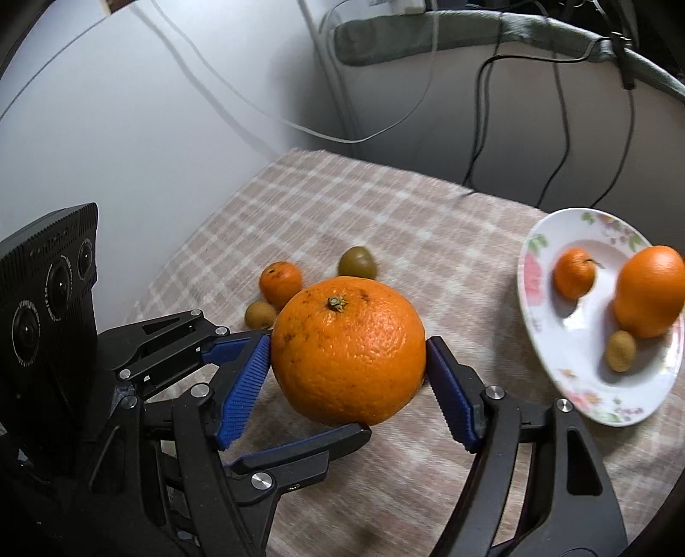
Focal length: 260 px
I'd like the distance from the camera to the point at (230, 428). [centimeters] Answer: approx. 6.6 cm
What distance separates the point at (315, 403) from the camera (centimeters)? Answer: approx. 9.0 cm
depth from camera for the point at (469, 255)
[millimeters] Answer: approx. 205 mm
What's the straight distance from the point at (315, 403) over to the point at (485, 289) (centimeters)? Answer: approx. 15.6 cm
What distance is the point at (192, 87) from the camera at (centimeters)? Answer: approx. 26.0 cm
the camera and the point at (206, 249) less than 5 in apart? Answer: no
